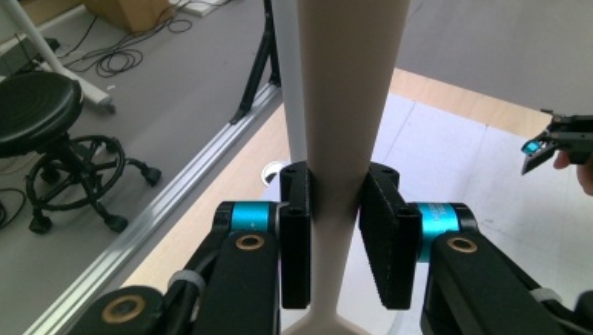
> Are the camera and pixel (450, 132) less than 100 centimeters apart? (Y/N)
Y
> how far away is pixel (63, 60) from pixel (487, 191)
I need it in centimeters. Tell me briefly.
Straight-line distance, pixel (487, 191) to pixel (63, 60): 218.6 centimeters.
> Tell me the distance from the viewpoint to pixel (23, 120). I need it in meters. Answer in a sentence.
The estimated depth of pixel (23, 120) from the camera is 0.910 meters.
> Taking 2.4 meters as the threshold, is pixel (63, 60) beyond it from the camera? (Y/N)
N
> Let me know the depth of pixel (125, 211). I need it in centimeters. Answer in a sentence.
Pixel (125, 211) has a depth from the camera of 125.2 centimeters.
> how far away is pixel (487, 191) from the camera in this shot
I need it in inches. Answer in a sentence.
Along the camera's viewing axis, pixel (487, 191) is 18.6 inches out.
